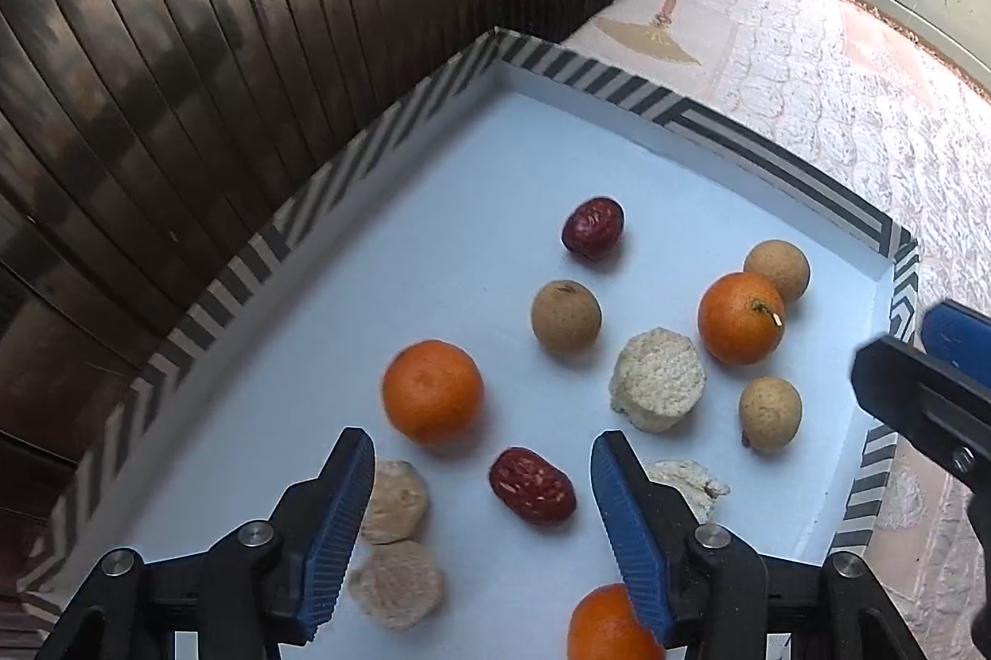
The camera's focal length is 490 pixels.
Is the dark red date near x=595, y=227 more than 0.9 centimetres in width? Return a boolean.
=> true
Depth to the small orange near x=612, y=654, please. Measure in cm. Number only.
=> 10.2
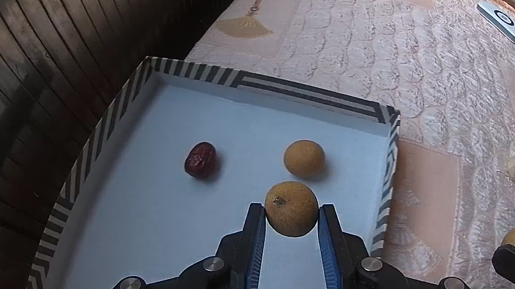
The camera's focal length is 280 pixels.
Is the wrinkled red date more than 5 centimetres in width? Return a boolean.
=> false
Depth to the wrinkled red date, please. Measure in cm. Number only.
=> 18.9
